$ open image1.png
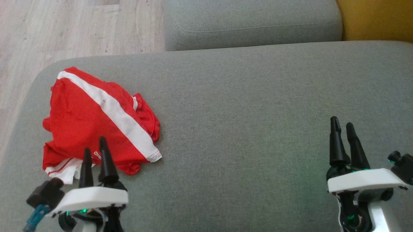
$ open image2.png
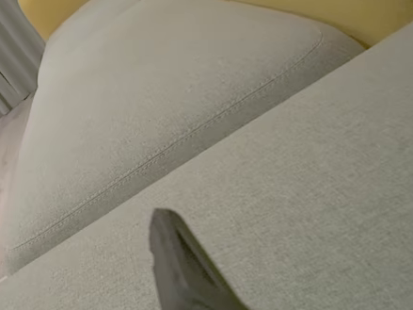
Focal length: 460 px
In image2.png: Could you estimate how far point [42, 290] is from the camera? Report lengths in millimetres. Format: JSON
{"value_mm": 386}
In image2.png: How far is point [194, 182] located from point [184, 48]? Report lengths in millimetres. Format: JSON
{"value_mm": 452}
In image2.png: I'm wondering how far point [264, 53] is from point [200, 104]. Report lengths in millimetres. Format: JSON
{"value_mm": 105}
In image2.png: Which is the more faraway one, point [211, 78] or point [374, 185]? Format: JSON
{"value": "point [211, 78]"}
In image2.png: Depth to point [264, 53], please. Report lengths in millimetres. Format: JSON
{"value_mm": 663}
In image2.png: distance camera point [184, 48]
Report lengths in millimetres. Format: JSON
{"value_mm": 817}
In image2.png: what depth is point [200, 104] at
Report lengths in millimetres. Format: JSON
{"value_mm": 634}
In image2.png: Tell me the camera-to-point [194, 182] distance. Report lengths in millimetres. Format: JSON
{"value_mm": 412}
